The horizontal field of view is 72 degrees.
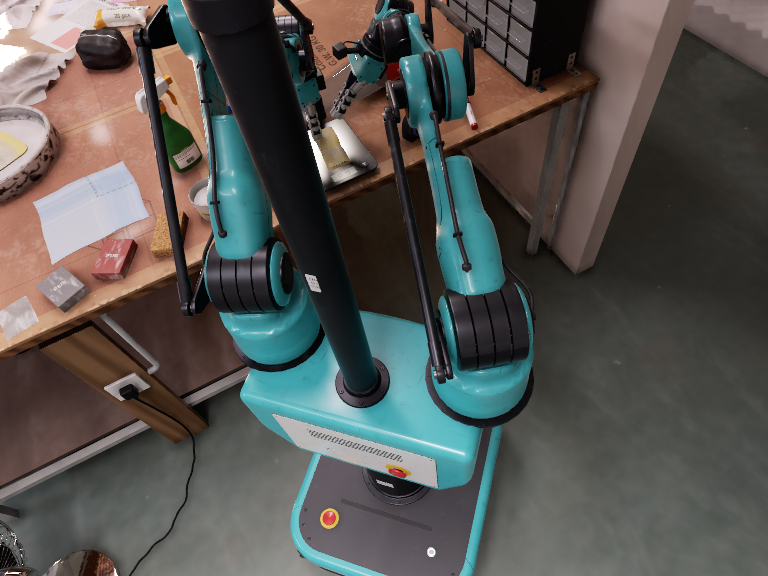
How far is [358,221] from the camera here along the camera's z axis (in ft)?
7.13

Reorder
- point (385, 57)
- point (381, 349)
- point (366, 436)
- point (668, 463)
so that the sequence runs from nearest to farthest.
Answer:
1. point (366, 436)
2. point (381, 349)
3. point (385, 57)
4. point (668, 463)

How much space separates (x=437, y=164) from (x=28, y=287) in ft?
3.27

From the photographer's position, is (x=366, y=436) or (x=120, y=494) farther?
(x=120, y=494)

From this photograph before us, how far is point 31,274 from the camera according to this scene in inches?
47.15

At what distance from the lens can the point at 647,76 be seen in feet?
4.08

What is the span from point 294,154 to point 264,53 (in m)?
0.09

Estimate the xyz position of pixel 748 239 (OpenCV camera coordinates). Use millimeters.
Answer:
(1334, -178, 1921)

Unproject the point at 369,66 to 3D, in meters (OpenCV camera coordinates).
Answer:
(-0.031, -0.475, 1.125)

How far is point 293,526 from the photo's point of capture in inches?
52.07

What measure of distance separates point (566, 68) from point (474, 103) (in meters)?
0.27

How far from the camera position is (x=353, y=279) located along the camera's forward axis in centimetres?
201.4

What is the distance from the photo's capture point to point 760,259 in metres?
1.87

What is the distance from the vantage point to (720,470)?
150.5 cm

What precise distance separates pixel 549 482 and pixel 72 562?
1.42 metres

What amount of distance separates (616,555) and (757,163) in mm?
1658

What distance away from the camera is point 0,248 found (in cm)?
125.4

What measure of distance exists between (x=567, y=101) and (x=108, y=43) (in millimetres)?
1344

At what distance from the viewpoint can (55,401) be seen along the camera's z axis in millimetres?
1665

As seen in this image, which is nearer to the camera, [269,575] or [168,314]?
[269,575]

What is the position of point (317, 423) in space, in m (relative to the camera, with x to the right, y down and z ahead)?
(-0.107, 0.218, 0.846)

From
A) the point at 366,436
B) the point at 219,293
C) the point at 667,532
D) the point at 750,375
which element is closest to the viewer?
the point at 219,293

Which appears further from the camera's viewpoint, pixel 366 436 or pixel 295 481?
pixel 295 481
